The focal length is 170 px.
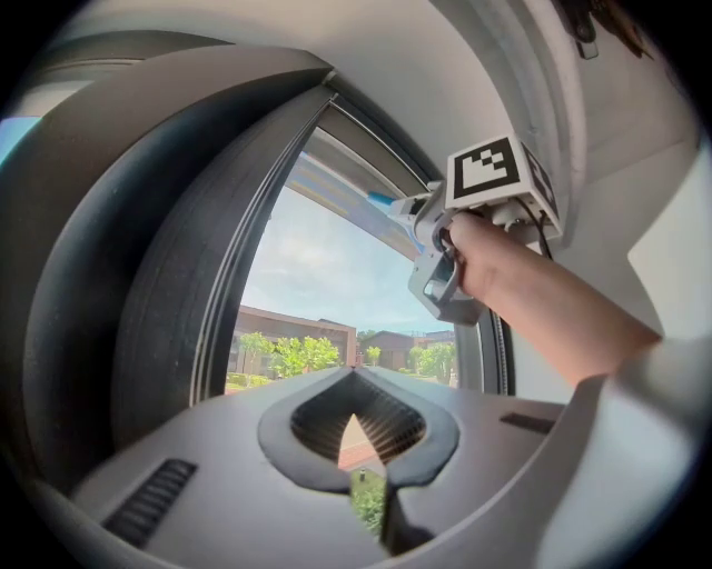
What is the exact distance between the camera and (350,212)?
39.8 centimetres

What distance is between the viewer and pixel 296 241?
12.30 inches

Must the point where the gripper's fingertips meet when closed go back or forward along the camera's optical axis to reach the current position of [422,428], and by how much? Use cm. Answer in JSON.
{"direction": "back", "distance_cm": 5.9}

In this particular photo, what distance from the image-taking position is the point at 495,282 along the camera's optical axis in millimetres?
107

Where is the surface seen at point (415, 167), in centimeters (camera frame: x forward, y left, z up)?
(29.8, -13.1, 24.8)

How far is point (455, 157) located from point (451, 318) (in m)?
0.146

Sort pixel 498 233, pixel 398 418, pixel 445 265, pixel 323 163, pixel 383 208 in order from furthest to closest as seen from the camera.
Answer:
1. pixel 323 163
2. pixel 383 208
3. pixel 445 265
4. pixel 498 233
5. pixel 398 418

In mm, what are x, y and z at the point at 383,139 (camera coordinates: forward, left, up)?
(246, -55, 265)

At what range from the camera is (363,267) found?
407 millimetres

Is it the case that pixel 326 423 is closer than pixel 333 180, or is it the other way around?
pixel 326 423

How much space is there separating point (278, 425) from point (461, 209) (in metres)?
0.176

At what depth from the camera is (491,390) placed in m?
0.446

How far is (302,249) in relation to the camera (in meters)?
0.318

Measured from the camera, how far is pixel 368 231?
427 millimetres

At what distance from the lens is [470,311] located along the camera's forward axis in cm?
14.9

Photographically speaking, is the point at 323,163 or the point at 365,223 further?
the point at 365,223

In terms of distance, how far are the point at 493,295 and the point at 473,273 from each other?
2.4 cm

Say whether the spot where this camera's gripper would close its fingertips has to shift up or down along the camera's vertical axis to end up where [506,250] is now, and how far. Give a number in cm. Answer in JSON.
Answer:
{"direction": "up", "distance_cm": 7.9}

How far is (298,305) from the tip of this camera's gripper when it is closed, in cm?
21.9

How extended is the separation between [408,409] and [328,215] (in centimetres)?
37.7

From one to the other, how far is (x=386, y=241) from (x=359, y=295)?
0.183 metres

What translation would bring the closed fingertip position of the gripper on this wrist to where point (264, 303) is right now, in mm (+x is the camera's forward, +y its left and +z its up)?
(157, 160, 21)

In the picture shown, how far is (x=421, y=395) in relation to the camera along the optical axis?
0.223 ft

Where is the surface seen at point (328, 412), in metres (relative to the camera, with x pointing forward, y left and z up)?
(0.076, 0.013, -0.068)

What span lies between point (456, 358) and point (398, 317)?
0.415m

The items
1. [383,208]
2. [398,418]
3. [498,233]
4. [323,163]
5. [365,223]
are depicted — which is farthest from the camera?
[365,223]

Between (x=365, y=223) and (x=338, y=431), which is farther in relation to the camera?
(x=365, y=223)
